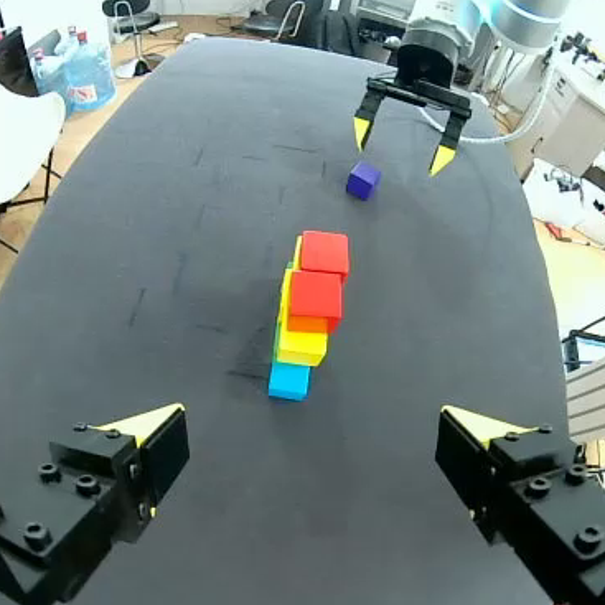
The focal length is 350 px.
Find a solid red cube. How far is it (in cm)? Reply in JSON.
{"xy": [325, 251], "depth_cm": 23.0}
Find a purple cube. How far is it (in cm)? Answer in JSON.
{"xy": [363, 182], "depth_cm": 39.6}
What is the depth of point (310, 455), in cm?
27.0
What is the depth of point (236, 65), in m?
0.551
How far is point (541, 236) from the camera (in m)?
1.613
